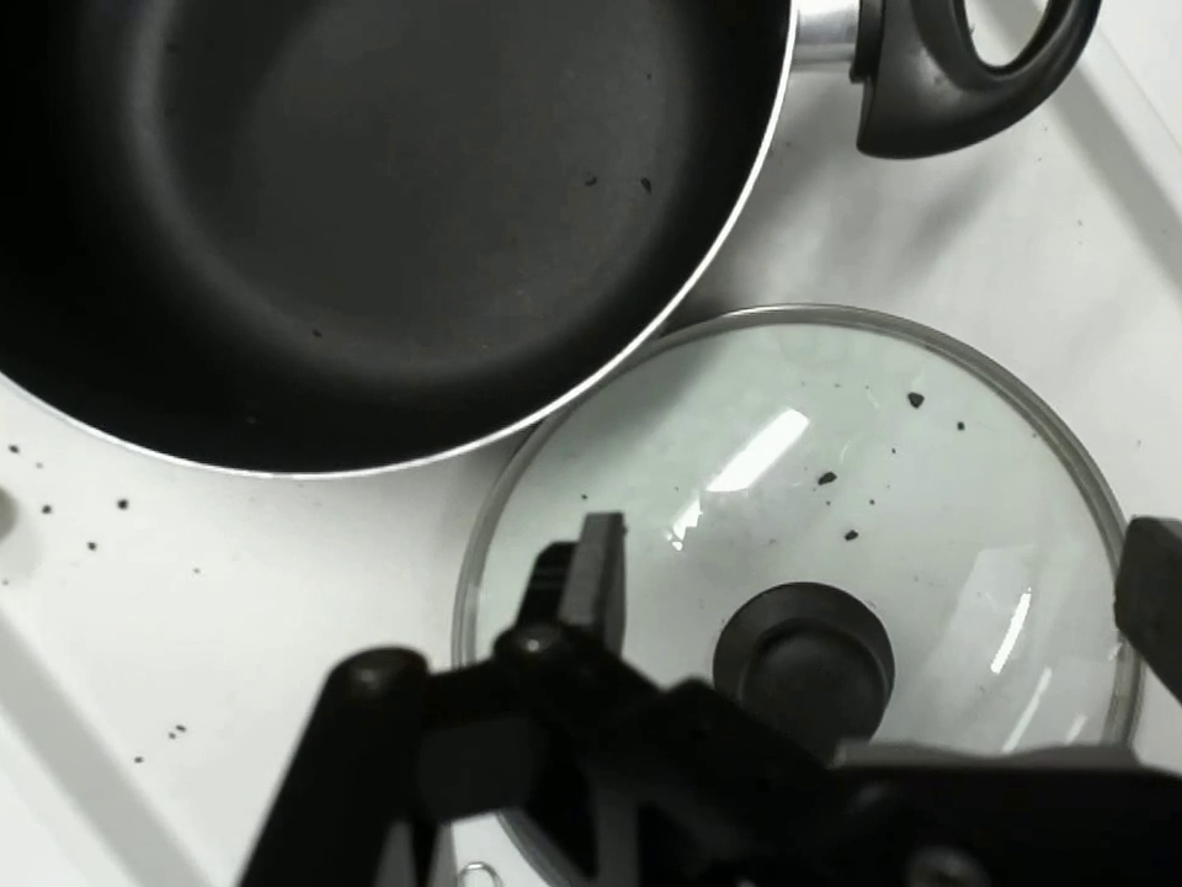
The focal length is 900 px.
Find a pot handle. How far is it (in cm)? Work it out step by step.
Pixel: (946, 100)
Edge pixels: (853, 79), (1063, 79)
Apparent span = 1063 - 853 = 210 px
Physical span ≈ 5.4 cm
Distance from the camera = focal length · physical span / apparent span = 900 · 5.4 / 210 = 23.1 cm
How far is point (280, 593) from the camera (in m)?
0.341
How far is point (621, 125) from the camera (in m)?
0.333
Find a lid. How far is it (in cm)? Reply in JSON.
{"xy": [874, 521], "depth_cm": 33.7}
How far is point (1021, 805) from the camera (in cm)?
9.1
